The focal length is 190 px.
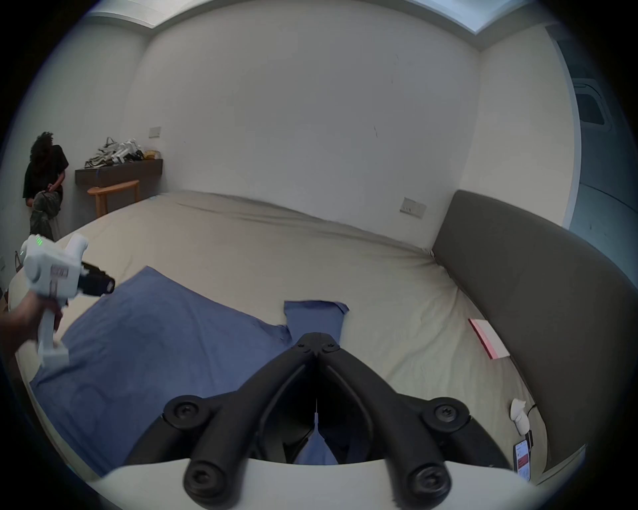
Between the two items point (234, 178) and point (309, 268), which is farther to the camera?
point (234, 178)

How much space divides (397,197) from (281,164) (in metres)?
0.773

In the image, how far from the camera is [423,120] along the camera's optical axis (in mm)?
878

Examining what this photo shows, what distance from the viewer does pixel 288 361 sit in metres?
0.079

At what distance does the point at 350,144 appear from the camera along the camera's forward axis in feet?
3.325

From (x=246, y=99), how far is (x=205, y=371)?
4.712 feet

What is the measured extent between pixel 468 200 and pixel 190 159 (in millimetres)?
1929

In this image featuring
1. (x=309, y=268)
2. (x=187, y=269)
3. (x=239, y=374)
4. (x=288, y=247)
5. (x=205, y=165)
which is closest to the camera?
(x=239, y=374)

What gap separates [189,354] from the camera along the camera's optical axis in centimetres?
26.6

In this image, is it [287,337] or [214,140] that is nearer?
[287,337]

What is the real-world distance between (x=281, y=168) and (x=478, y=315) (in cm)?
134.8

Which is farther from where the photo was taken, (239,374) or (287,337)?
(287,337)

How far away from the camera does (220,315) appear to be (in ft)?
1.227

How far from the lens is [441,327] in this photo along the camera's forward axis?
1.658ft

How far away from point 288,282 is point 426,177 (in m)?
1.099

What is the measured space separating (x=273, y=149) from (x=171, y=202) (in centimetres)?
72.6

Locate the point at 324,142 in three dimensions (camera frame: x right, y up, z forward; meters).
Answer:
(0.035, 0.686, 1.022)

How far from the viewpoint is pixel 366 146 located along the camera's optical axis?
1.006 m

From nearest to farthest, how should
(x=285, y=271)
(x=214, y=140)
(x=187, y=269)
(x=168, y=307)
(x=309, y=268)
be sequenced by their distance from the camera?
(x=168, y=307) < (x=187, y=269) < (x=285, y=271) < (x=309, y=268) < (x=214, y=140)

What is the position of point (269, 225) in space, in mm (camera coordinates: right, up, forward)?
(-249, 150, 913)

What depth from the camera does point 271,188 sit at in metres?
1.170

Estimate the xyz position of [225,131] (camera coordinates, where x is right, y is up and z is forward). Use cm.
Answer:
(-64.7, 85.4, 101.1)

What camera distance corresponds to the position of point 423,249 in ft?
4.031
